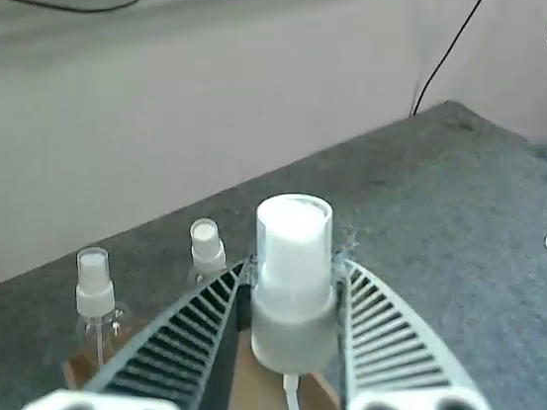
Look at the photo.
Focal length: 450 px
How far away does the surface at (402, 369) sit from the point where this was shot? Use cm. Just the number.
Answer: 8.5
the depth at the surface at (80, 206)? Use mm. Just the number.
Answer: 447
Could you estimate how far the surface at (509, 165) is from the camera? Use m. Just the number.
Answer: 0.595
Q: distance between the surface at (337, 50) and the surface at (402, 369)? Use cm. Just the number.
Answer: 50.6
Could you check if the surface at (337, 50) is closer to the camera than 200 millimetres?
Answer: Nope
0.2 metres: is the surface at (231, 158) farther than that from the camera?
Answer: Yep
